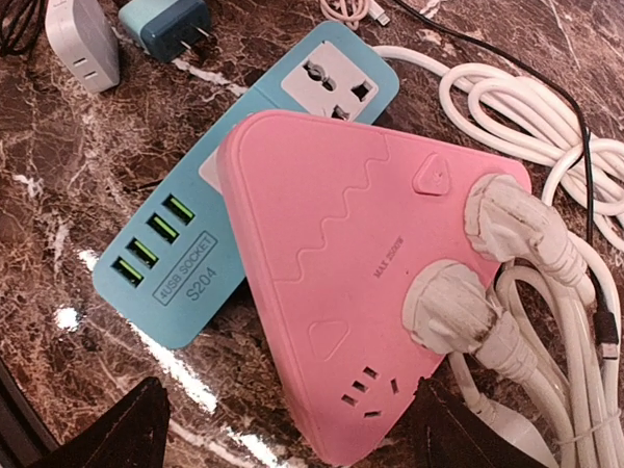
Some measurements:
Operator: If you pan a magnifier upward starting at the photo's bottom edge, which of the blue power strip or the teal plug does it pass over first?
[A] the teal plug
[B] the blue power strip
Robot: B
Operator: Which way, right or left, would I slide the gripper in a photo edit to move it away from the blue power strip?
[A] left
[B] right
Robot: B
